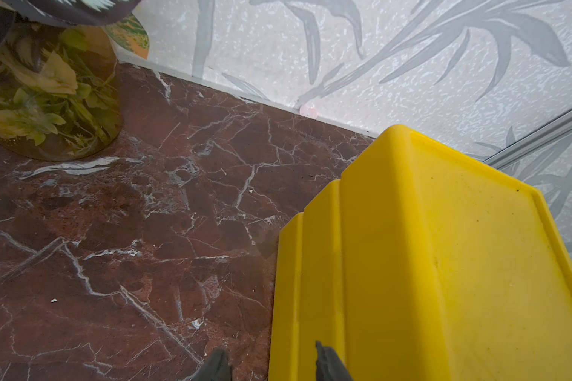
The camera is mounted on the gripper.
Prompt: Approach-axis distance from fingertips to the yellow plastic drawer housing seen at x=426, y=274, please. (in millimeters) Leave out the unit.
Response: 51

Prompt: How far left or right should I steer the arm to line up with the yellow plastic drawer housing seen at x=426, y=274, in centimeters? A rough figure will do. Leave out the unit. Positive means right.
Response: +9

